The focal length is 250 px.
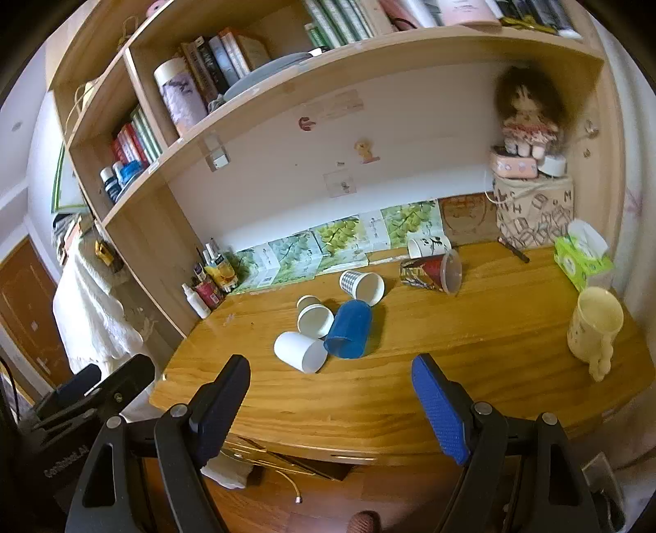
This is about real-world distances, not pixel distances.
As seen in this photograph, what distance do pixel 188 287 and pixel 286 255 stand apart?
13.19 inches

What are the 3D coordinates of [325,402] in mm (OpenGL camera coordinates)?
(-11, -182, -383)

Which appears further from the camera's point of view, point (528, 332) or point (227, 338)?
point (227, 338)

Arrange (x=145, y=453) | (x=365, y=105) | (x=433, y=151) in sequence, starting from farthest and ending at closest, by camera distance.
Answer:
(x=433, y=151), (x=365, y=105), (x=145, y=453)

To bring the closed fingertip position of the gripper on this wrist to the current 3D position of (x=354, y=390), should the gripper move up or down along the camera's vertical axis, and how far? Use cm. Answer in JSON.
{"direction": "down", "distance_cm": 12.4}

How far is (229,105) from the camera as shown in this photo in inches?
10.29

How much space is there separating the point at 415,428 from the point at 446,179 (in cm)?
54.8

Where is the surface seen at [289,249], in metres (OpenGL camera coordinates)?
(-0.132, 0.124, -0.775)

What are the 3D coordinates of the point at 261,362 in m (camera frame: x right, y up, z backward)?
(-0.150, -0.154, -0.507)

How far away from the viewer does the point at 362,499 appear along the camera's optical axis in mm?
736

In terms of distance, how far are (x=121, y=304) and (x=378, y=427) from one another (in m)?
0.75

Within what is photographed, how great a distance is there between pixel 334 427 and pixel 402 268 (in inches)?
12.77

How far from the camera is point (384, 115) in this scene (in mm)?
473

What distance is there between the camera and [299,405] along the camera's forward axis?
393 millimetres

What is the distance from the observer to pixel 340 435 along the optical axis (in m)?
0.33

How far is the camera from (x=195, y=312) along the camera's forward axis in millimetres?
757

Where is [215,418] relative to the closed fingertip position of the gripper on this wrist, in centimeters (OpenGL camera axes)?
(-4.3, -1.0, 5.4)

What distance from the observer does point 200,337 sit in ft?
2.23

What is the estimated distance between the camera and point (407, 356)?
0.39m

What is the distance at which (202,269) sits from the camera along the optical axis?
71.5 centimetres

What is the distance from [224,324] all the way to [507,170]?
0.82 meters

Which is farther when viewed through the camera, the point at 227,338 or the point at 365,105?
the point at 227,338

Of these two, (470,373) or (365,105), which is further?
(365,105)

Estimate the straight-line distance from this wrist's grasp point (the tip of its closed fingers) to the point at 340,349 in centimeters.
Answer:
30.3

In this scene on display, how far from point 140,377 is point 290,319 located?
48.3cm

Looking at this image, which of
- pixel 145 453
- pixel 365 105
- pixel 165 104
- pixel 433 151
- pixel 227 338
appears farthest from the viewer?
pixel 227 338

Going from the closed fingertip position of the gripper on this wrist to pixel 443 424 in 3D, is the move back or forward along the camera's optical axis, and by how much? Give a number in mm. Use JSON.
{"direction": "back", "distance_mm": 50}
